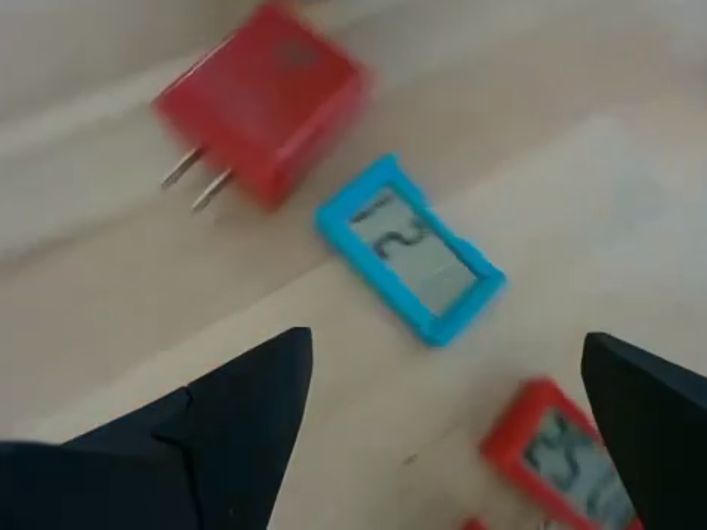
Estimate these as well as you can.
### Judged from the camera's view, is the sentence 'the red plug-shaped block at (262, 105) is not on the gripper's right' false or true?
True.

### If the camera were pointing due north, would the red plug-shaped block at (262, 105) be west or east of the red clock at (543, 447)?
West.

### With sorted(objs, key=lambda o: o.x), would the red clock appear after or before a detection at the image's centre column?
After.

